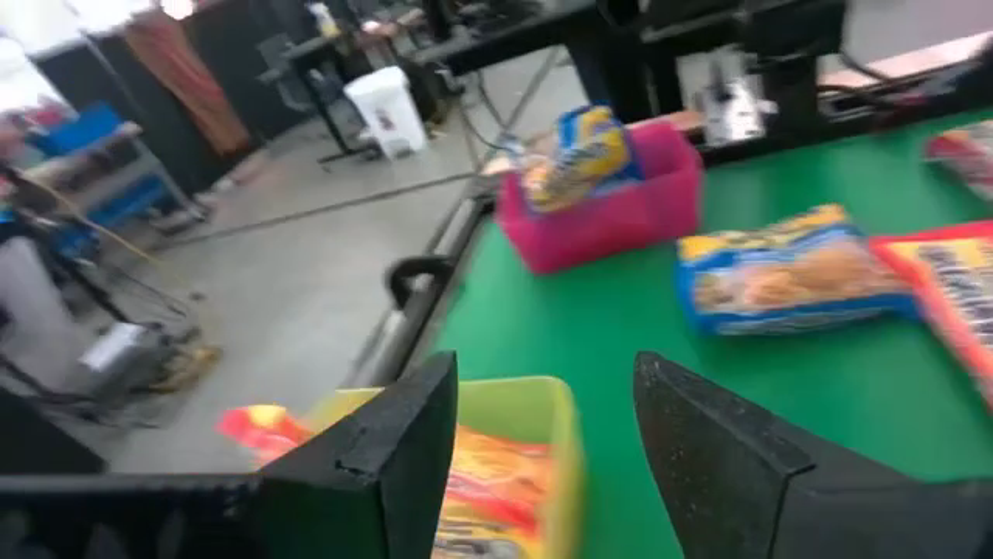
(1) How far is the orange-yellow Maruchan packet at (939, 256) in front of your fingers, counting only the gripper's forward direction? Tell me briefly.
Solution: Around 19.1cm forward.
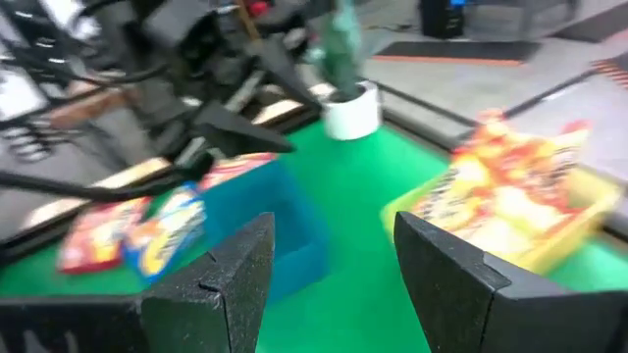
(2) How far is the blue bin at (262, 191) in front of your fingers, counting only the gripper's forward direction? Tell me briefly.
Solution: Around 35.5cm forward.
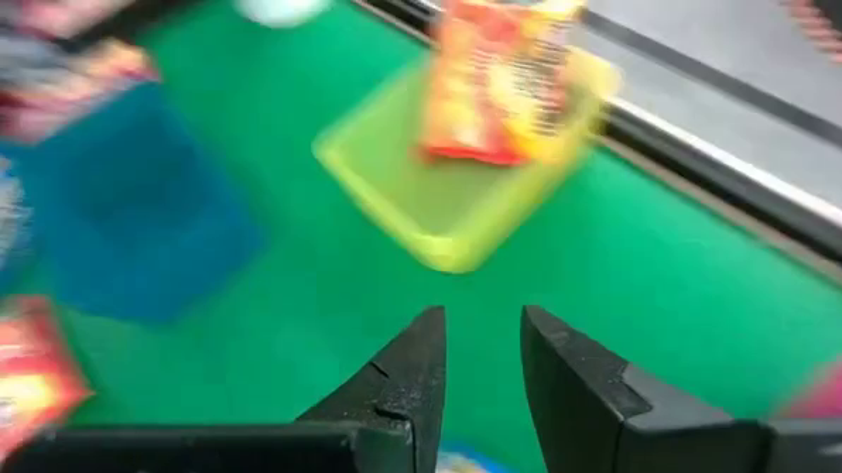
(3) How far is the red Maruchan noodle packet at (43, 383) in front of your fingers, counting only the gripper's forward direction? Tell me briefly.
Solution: Around 15.3cm forward.
